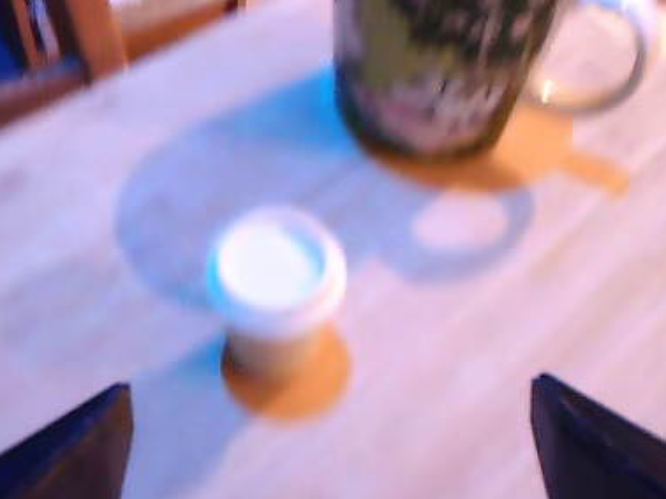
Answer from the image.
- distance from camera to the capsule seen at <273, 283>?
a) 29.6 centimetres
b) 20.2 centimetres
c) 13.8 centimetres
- b) 20.2 centimetres
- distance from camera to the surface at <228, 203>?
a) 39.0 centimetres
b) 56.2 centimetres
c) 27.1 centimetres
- c) 27.1 centimetres
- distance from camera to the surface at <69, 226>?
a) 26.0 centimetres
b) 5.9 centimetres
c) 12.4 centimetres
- a) 26.0 centimetres
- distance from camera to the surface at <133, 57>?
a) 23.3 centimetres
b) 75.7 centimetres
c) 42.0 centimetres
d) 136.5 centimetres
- d) 136.5 centimetres
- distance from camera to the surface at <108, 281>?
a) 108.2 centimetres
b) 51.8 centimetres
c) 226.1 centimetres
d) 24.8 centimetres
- d) 24.8 centimetres
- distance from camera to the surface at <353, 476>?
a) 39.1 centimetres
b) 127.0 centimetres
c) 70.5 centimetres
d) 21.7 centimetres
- d) 21.7 centimetres
